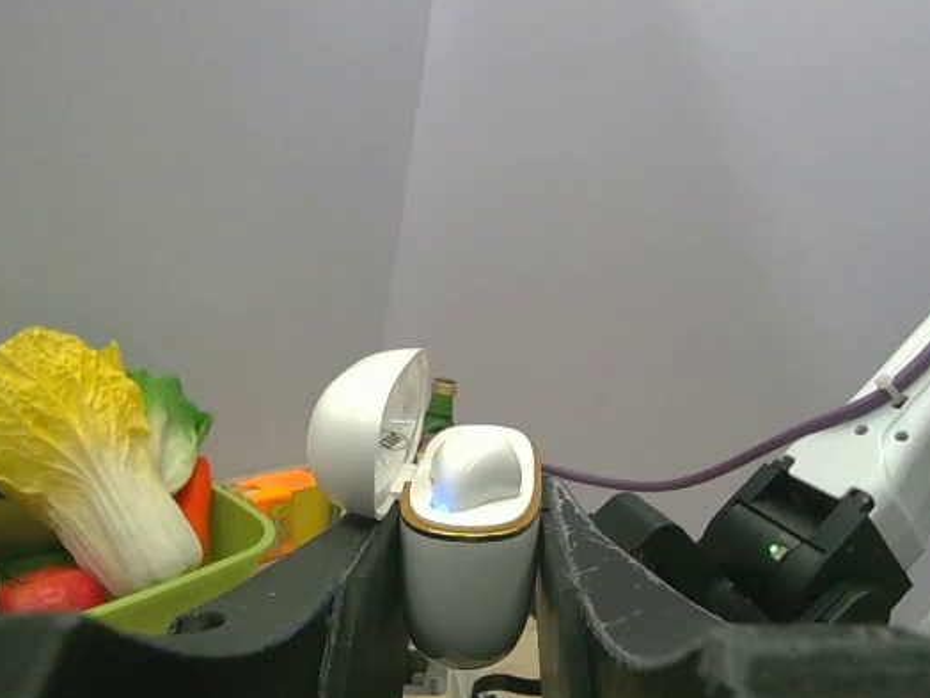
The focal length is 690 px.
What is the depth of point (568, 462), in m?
0.900
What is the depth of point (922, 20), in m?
0.655
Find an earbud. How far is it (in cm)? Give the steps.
Location: (476, 467)
Edge pixels: (433, 474), (521, 467)
Span in pixels = sqrt((521 - 433)^2 + (474 - 467)^2) = 88 px
True span ≈ 1.4 cm
Depth = focal length * true span / span in pixels = 690 * 1.4 / 88 = 11.0 cm
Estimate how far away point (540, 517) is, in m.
0.115
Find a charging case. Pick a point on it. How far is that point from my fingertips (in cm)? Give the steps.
Where the fingertips would meet: at (475, 498), depth ≈ 14.8 cm
Charging case: at (469, 560), depth ≈ 10.1 cm
Forward = object depth - fingertip depth = 10.1 - 14.8 = -4.7 cm
Right of the fingertips ≈ 0.2 cm
Down from the fingertips ≈ 0.1 cm
Total distance = sqrt(forward^2 + right^2 + down^2) = sqrt((-4.7)^2 + 0.2^2 + 0.1^2) = 4.7 cm
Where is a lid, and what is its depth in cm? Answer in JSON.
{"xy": [366, 423], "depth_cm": 10.3}
